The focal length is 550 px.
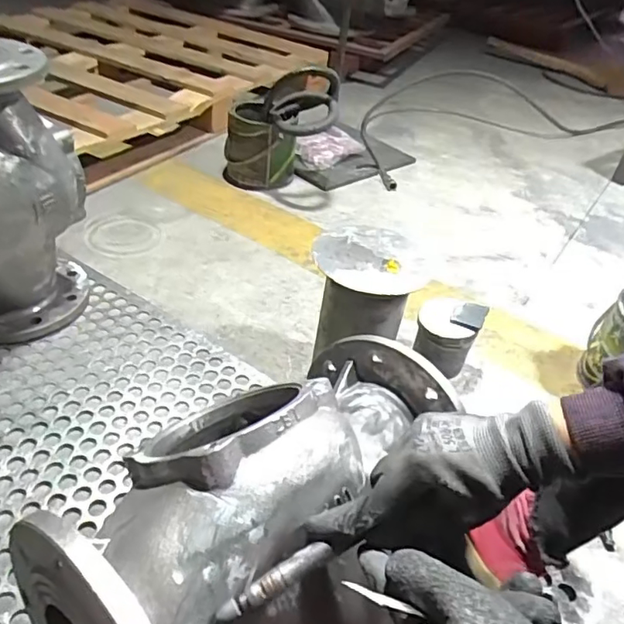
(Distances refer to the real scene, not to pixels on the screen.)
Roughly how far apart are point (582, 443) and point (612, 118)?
1.823 metres

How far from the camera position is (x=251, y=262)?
1042 millimetres

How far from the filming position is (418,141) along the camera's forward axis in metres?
1.598

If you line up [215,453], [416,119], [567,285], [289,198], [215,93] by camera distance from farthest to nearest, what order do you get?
[416,119], [215,93], [289,198], [567,285], [215,453]

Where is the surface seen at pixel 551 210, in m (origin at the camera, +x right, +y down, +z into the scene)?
(0.583, -0.246, 1.331)

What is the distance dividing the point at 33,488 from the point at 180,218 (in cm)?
63.5

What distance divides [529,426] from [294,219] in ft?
2.921

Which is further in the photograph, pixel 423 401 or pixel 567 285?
pixel 567 285

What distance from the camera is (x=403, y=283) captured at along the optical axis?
678 millimetres

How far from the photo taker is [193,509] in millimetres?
381

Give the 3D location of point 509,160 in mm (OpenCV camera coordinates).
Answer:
(557, -428, 1548)

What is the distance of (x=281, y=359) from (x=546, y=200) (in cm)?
89.3

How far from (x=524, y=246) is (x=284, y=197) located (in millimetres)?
541

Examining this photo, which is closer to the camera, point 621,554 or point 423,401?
point 423,401

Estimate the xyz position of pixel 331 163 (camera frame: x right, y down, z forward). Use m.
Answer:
(0.049, -0.369, 1.361)

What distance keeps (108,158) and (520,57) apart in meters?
1.743

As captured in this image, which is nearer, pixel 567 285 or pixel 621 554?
pixel 621 554

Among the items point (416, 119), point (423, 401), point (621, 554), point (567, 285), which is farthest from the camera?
point (416, 119)

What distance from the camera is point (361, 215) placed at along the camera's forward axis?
1234 millimetres

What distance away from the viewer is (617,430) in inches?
13.22

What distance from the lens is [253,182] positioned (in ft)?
4.110

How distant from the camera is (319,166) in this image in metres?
1.345

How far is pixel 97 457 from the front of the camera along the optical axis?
2.210ft
